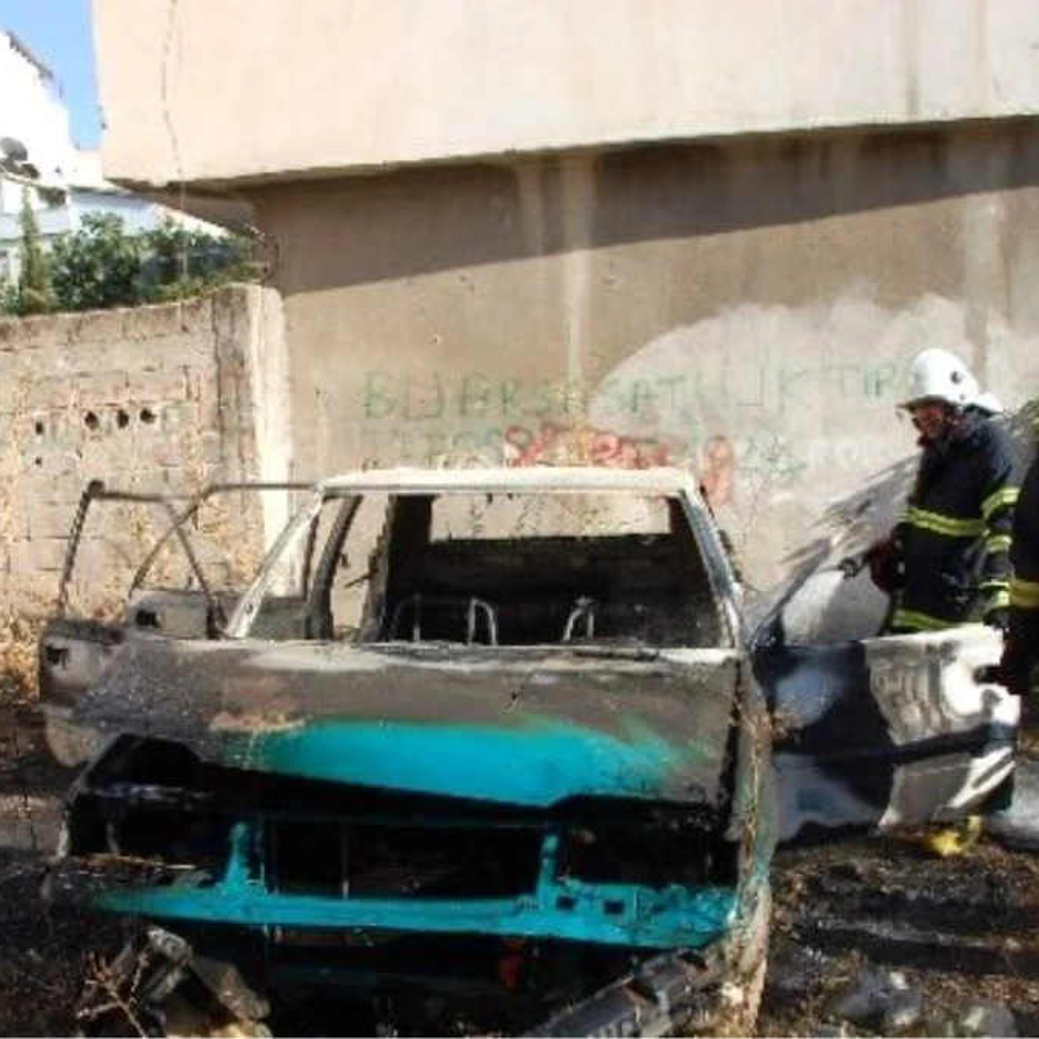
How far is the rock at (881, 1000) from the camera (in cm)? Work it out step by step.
Endpoints: (827, 1003), (925, 1003)
Real size ≈ 22.9 cm
Apparent size = 925 - 827 = 98 px
Focal length ≈ 1550 px
Distance = focal length × real size / apparent size = 1550 × 22.9 / 98 = 362.2 cm
